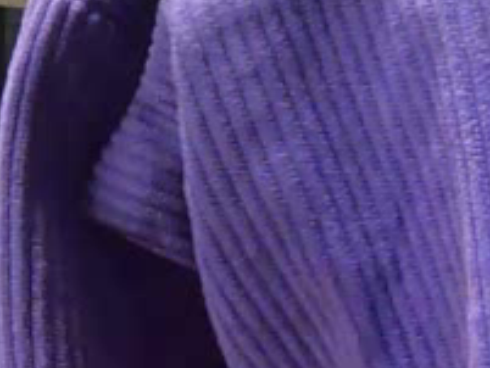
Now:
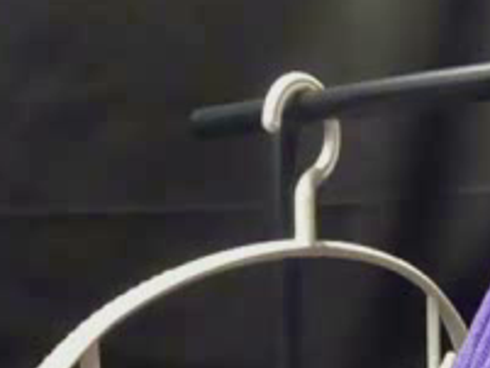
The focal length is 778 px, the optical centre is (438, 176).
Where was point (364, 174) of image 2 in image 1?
out of view
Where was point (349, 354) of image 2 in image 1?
hidden
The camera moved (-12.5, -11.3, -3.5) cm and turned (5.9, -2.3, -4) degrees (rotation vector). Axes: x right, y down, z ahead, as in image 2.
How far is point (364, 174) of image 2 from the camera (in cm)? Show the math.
In image 1: out of view, so can't triangulate
Depth by eye ≈ 61.9 cm
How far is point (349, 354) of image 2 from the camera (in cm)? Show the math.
In image 1: hidden, so can't triangulate
Depth by eye ≈ 57.8 cm
